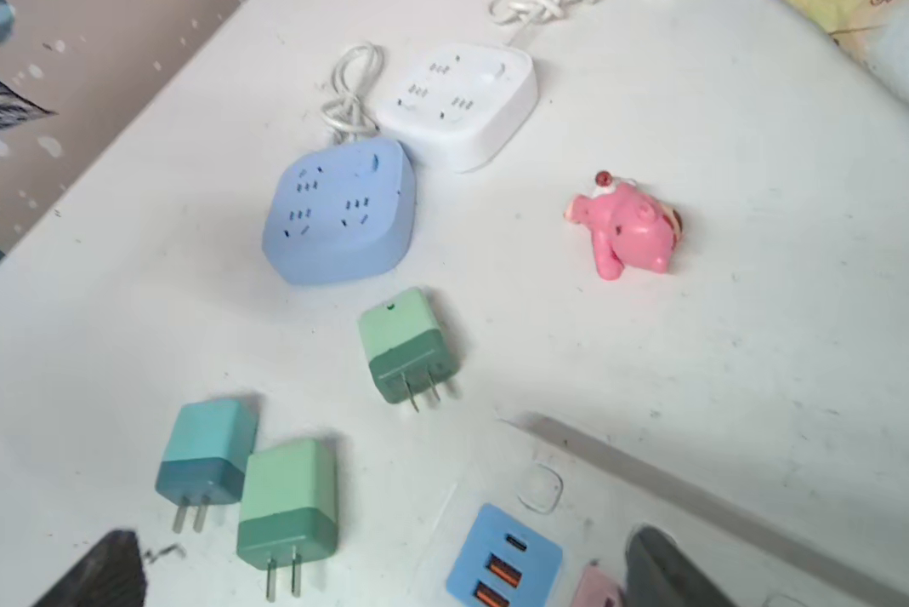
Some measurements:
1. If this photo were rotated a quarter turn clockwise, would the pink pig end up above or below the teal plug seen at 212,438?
below
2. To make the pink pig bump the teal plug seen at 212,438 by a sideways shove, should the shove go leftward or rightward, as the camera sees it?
leftward
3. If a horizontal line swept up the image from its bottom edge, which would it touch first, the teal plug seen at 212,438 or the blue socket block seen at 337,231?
the teal plug
